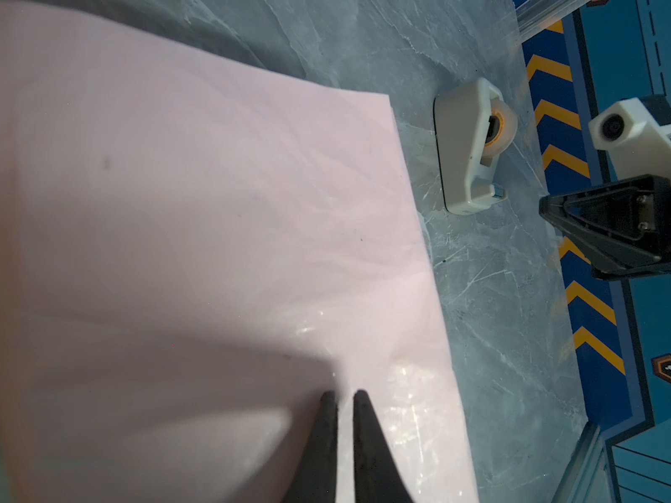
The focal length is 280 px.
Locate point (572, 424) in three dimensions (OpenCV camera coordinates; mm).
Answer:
(382, 260, 443)

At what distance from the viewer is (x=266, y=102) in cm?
9.4

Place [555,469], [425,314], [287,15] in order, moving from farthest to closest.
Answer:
[555,469] → [287,15] → [425,314]

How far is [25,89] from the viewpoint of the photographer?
62mm

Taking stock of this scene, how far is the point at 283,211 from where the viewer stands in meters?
0.09

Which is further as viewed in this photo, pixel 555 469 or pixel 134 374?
pixel 555 469

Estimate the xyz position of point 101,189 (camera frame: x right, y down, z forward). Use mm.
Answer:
(-54, -14, 68)

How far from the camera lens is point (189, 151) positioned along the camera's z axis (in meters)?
0.08

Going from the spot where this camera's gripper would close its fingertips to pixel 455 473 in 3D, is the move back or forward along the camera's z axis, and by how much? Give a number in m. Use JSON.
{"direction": "forward", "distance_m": 0.027}

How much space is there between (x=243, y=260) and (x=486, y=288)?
314mm

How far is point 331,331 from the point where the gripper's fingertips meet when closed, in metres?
0.02

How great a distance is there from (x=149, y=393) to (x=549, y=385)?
20.18 inches

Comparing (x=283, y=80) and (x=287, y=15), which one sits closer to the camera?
(x=283, y=80)

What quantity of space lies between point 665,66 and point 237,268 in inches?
26.30

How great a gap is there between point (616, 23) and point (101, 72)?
2.286 ft

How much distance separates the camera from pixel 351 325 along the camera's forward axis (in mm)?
102

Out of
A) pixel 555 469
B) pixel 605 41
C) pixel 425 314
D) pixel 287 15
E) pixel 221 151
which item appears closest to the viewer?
pixel 221 151

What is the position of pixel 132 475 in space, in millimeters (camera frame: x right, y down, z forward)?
(-45, 46, 64)

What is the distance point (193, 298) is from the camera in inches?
2.96

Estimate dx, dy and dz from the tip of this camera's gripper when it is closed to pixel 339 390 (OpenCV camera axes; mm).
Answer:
(-1, -5, 2)

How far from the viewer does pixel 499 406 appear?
313mm

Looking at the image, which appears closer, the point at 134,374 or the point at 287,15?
the point at 134,374

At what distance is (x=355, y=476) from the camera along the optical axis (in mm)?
75

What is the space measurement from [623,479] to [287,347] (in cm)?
77.5

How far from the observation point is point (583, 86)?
0.47 m

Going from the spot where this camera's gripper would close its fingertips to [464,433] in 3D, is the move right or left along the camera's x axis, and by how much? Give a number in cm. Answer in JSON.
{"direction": "right", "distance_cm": 5.6}

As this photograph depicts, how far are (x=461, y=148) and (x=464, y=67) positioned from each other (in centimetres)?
14.6
